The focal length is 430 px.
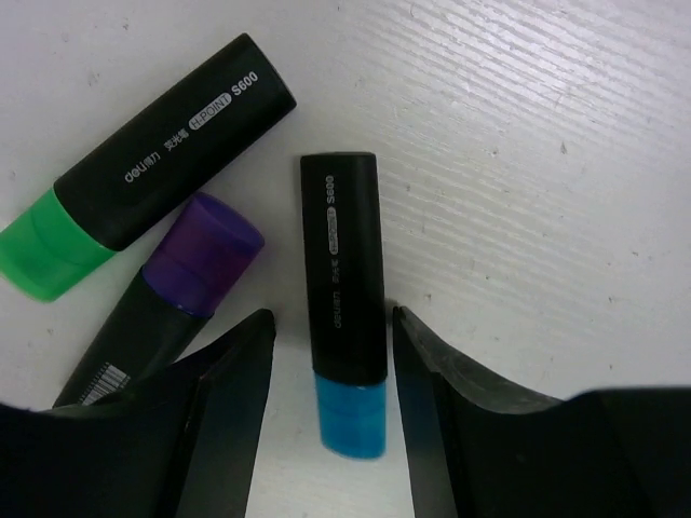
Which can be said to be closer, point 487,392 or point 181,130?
point 487,392

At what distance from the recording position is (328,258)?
13.0cm

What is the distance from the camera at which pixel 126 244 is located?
13.2 cm

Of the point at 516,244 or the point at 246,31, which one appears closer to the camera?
the point at 246,31

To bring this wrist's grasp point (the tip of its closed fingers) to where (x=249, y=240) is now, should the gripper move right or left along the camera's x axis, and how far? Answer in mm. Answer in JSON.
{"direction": "left", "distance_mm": 24}

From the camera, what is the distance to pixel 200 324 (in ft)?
0.459

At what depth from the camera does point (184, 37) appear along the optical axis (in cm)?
12.1

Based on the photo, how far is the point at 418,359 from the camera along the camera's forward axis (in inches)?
3.79

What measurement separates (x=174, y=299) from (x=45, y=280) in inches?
1.59

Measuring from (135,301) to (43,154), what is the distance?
54 mm

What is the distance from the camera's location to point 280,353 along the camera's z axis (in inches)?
6.12

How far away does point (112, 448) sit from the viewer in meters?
0.050

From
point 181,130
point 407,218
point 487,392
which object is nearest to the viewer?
point 487,392

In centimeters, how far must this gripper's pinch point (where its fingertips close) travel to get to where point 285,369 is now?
2.8

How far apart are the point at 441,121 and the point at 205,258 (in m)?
0.082

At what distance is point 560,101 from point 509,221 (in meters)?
0.039

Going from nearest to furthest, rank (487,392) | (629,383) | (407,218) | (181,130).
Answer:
1. (487,392)
2. (181,130)
3. (407,218)
4. (629,383)

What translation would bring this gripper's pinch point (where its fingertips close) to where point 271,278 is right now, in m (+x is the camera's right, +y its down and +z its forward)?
(-0.021, -0.013, -0.003)

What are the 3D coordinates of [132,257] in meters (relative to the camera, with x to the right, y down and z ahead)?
(-0.072, -0.002, 0.143)

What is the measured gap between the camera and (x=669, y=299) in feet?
0.484

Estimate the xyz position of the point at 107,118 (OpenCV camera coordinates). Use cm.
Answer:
(-7.3, -4.4, 12.9)

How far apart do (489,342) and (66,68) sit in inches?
6.38

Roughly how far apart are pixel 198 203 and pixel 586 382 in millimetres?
152

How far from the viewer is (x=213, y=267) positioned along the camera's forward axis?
0.421 feet

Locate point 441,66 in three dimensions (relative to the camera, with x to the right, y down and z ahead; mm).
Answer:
(27, -57, 123)

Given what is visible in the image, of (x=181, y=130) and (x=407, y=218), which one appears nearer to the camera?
(x=181, y=130)

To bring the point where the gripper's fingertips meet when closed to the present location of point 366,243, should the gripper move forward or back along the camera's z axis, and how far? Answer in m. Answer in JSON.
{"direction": "back", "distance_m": 0.020}
